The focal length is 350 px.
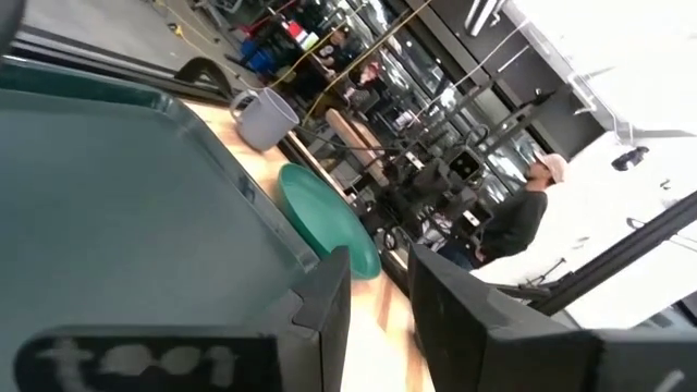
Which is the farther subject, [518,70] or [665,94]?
[518,70]

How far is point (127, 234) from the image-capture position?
0.956 ft

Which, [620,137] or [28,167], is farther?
[620,137]

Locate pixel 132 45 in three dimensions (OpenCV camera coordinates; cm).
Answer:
(-161.0, -113.4, 256.9)

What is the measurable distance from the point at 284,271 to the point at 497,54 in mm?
4454

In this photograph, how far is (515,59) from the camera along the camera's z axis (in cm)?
413.0

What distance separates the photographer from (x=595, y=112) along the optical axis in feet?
13.641

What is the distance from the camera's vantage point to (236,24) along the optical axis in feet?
15.165

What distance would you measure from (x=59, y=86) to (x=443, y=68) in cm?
419.3

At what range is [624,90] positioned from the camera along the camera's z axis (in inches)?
150.36

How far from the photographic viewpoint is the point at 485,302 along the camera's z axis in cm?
6.9

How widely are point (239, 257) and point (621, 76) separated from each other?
4706 mm

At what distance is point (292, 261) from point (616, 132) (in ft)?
16.102

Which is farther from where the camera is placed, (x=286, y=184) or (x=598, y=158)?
(x=598, y=158)

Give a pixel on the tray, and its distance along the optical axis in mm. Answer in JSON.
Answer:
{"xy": [109, 218], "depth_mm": 288}

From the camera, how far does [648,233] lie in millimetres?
662

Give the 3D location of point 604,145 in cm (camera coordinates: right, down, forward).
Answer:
(295.4, -62.6, 405.9)

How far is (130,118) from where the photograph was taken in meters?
0.401
